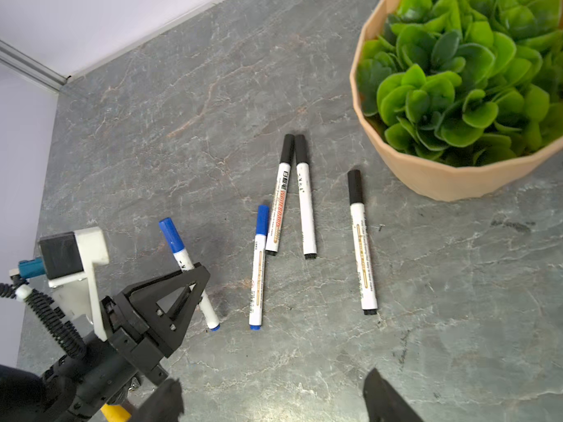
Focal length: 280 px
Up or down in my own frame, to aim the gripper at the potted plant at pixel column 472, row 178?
Up

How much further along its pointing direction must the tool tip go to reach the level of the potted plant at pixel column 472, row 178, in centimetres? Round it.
Roughly 9 cm

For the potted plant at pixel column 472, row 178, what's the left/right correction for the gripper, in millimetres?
112 mm right

